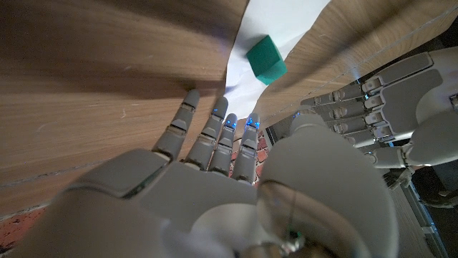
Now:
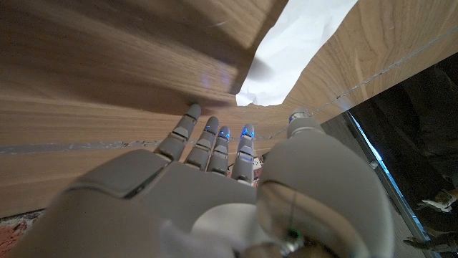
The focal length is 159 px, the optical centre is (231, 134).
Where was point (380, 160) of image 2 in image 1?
hidden
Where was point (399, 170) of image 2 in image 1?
hidden
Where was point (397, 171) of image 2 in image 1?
hidden
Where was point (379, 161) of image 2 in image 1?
hidden
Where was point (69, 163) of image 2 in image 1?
hidden
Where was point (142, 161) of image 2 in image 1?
on the gripper
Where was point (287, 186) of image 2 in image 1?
on the gripper
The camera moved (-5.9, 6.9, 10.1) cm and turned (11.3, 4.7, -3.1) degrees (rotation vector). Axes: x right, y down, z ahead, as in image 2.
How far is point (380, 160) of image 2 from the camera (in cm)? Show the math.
In image 1: hidden, so can't triangulate
Depth by eye ≈ 137.2 cm
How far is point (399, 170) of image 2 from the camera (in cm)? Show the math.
In image 1: hidden, so can't triangulate
Depth by eye ≈ 129.5 cm
